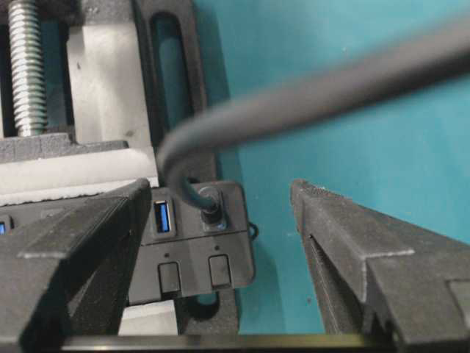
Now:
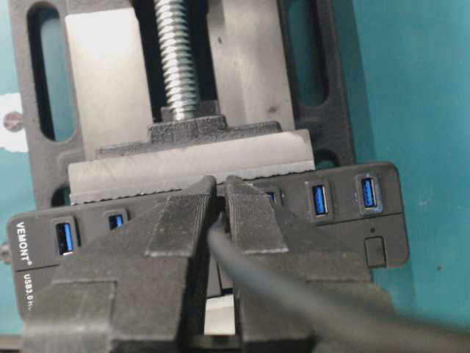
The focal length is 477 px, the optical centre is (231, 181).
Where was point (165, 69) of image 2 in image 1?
[15, 87]
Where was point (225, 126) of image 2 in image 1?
[70, 143]
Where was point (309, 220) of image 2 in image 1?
[151, 237]
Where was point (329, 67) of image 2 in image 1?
[195, 99]
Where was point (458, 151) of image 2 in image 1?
[324, 183]
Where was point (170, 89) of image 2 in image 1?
[18, 106]
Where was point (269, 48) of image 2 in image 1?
[128, 75]
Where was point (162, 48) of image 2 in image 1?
[13, 68]
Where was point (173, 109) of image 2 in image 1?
[20, 127]
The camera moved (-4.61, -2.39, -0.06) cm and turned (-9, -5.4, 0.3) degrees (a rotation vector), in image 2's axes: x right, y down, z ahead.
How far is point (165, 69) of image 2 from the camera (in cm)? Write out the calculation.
Same point in image 1: (15, 87)
Lens distortion: small
Corrected for the turn = (15, 87) rotated by (9, 5.4, -0.3) degrees = (58, 12)
Parallax in x = 58 - 165 = -107 px
Pixels from centre = 58 - 231 = -173 px
Depth = (focal length · move right - pixels from centre · move ahead) / parallax = (477 · (-4.61) - (-173) · (-0.06)) / (-107) = (-2198.97 - 10.38) / (-107) = -2209.35 / (-107) = 20.6 cm
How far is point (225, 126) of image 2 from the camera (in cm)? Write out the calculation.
Same point in image 1: (70, 143)
Lens distortion: small
Corrected for the turn = (70, 143) rotated by (9, 5.4, -0.3) degrees = (115, 69)
Parallax in x = 115 - 225 = -110 px
Pixels from centre = 115 - 231 = -116 px
Depth = (focal length · move right - pixels from centre · move ahead) / parallax = (477 · (-4.61) - (-116) · (-0.06)) / (-110) = (-2198.97 - 6.96) / (-110) = -2205.93 / (-110) = 20.1 cm
